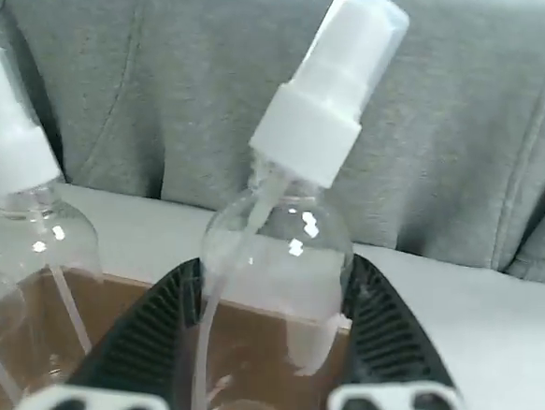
Q1. Quick one: depth of point (520, 333)? Measure in meters.
A1. 0.275 m.

Q2. How far is point (88, 36) from where the picture was taken? Measure in meters.
A2. 0.309 m.

Q3. Can you estimate how far point (515, 216) is from point (471, 183)? Measure in meters.
A3. 0.038 m.

Q4. What's the range from the camera to point (515, 216)? Measure in meters.
A4. 0.285 m.

Q5. distance from camera to point (236, 171)? Measure in meters.
A5. 0.343 m.

Q6. How far does point (404, 290) lie from the point of view of this shot? Measure in meters.
A6. 0.302 m.

